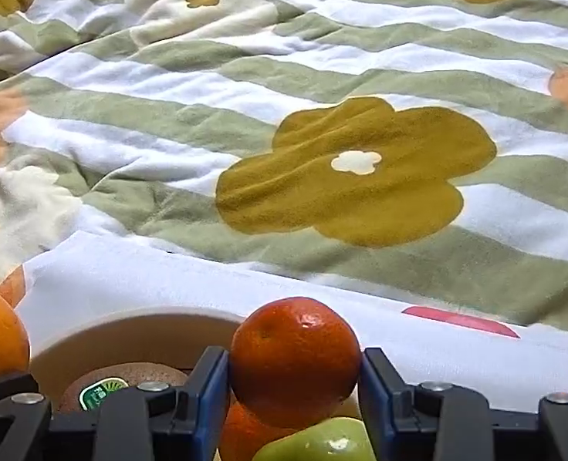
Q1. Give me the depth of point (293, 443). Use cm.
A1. Approx. 17.4 cm.

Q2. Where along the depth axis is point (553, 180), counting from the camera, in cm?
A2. Approx. 55.5 cm.

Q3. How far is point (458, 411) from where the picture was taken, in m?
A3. Approx. 0.089 m.

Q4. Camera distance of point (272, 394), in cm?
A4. Approx. 12.9 cm.

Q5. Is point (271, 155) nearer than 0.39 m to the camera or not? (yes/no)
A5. No.

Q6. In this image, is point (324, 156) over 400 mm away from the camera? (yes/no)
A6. Yes.

